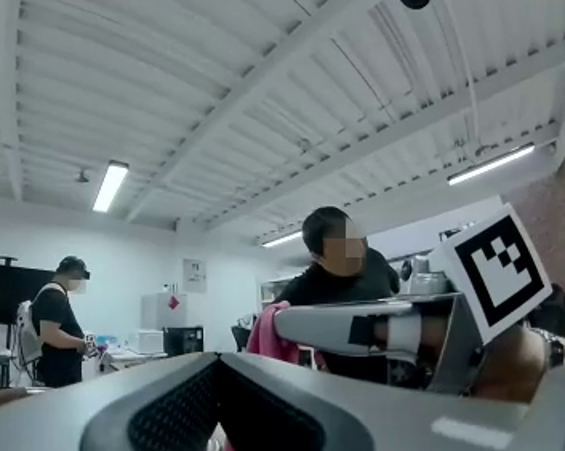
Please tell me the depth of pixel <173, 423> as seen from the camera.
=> around 6.3 centimeters
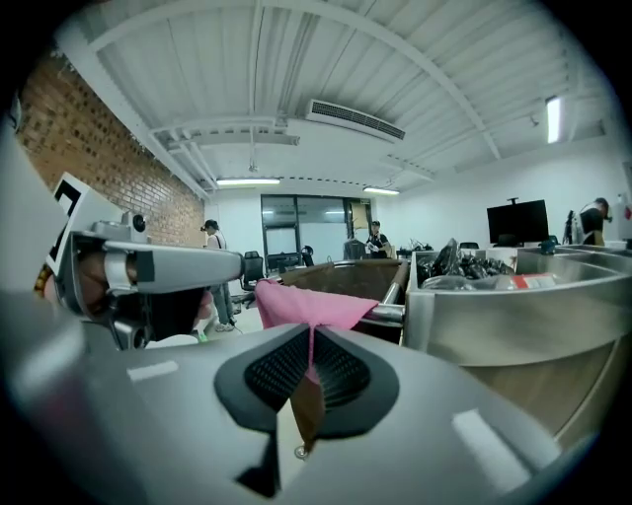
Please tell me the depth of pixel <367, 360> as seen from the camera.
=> around 6.0 centimeters
